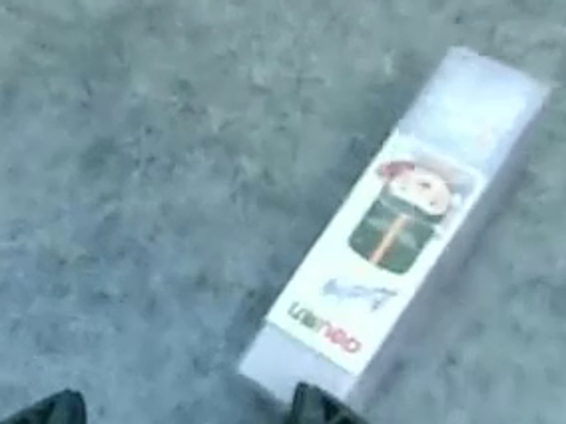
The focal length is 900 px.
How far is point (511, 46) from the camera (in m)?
0.15
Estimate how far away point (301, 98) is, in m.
0.16
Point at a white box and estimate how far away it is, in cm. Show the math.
Pixel: (409, 221)
Endpoints: (288, 402), (511, 67)
Apparent span = sqrt((511 - 288)**2 + (402 - 67)**2) = 402 px
Actual span ~ 6.3 cm
Distance = focal length * actual span / apparent span = 900 * 6.3 / 402 = 14.1 cm
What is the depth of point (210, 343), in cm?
14.5
